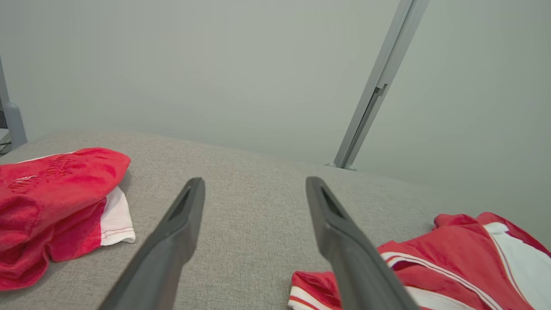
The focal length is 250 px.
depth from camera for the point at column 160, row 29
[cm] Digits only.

58.9

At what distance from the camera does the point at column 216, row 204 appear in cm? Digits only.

29.1

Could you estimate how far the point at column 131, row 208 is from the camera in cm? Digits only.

25.1

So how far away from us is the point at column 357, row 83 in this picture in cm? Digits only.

69.4

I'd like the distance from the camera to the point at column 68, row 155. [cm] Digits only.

26.2

